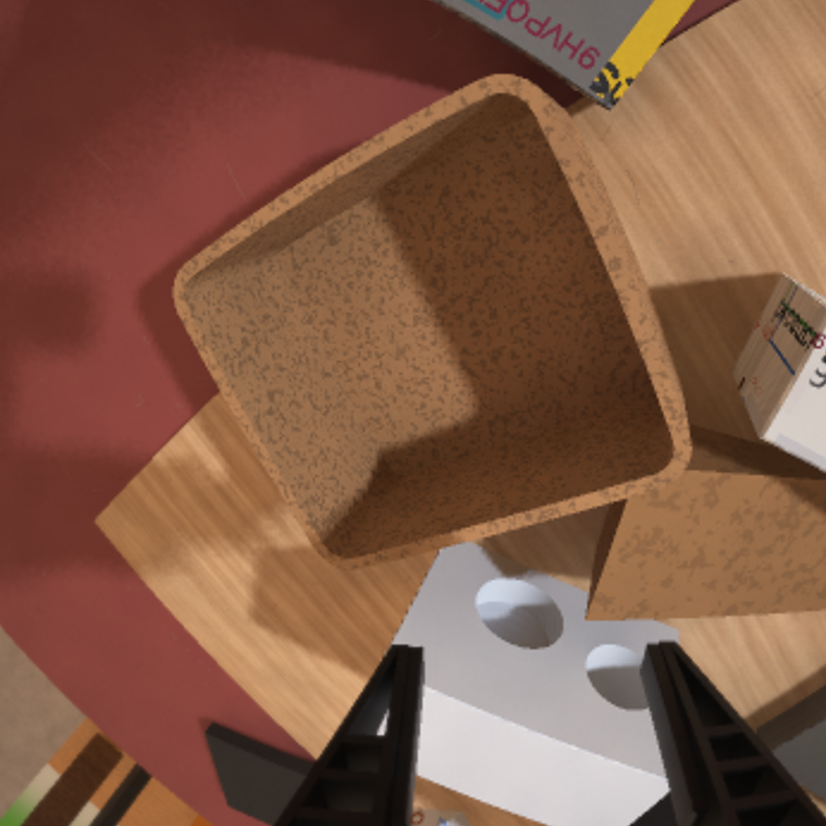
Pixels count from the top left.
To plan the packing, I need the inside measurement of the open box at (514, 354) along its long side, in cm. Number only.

8.9

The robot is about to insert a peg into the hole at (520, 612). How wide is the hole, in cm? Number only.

2.9

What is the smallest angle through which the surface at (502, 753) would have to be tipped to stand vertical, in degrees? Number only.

90

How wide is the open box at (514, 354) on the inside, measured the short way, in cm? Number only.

8.0

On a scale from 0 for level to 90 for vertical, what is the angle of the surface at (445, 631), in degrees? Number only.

90

